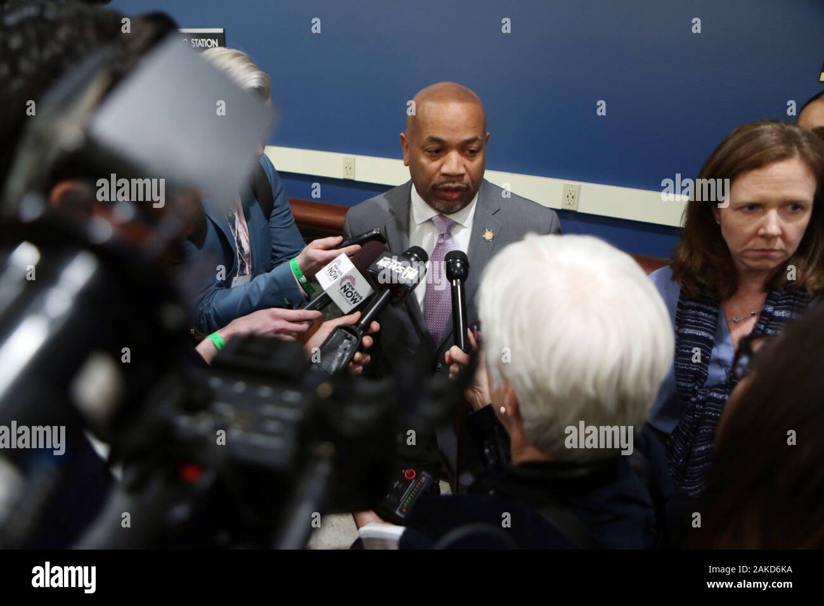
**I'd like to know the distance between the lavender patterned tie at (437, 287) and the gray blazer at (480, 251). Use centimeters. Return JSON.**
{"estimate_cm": 11}

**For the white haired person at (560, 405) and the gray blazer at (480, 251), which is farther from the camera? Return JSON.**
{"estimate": "gray blazer"}

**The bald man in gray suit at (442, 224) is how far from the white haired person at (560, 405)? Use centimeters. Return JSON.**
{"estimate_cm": 64}

